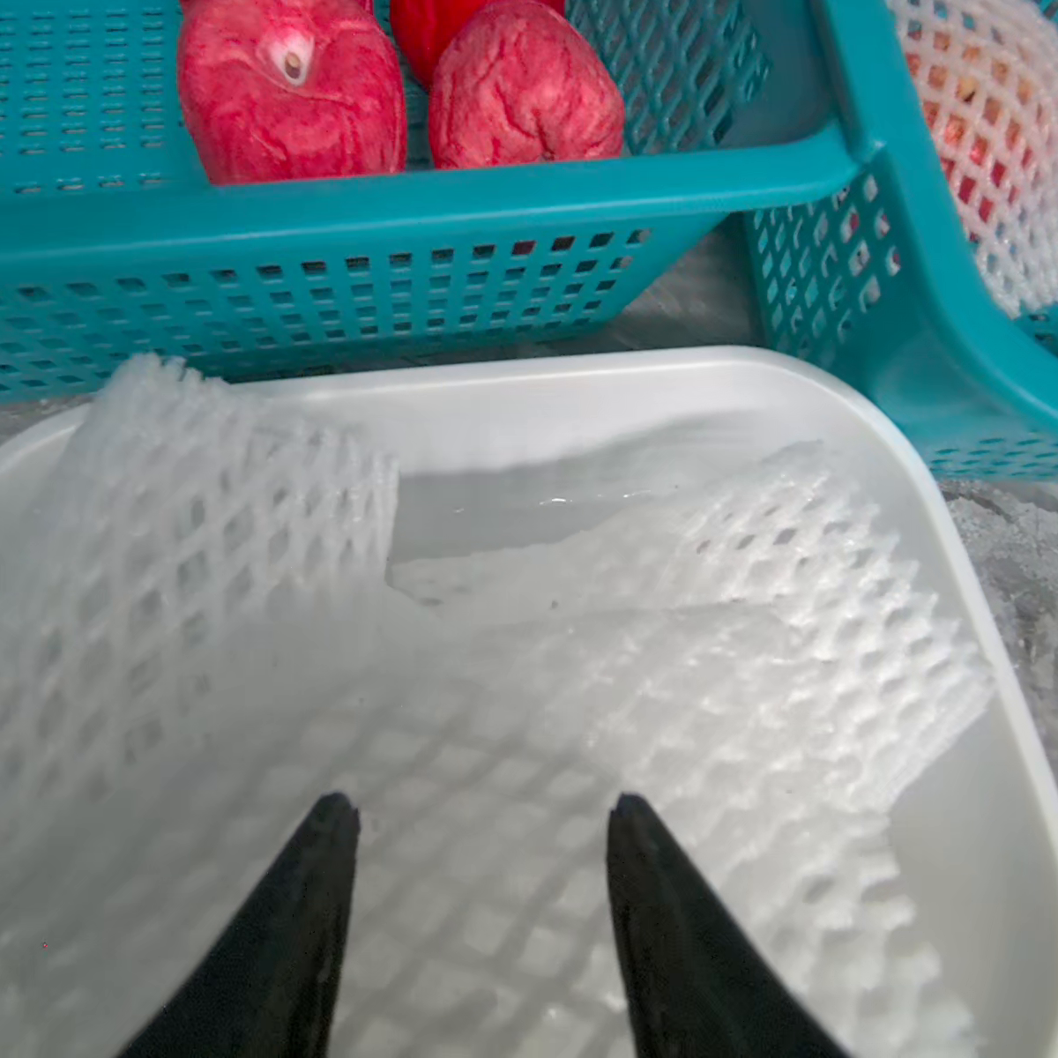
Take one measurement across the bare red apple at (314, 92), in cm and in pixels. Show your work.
True size ≈ 6.5 cm
Edges: (180, 92), (403, 92)
Size in the image = 403 − 180 = 223 px
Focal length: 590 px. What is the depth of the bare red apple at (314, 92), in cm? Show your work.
Distance = focal length × true size / size in the image = 590 × 6.5 / 223 = 17.2 cm
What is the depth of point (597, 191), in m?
0.121
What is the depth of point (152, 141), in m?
0.241
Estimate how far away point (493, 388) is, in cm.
15.5
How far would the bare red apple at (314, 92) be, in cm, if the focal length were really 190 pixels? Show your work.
Distance = focal length × true size / size in the image = 190 × 6.5 / 223 = 5.5 cm
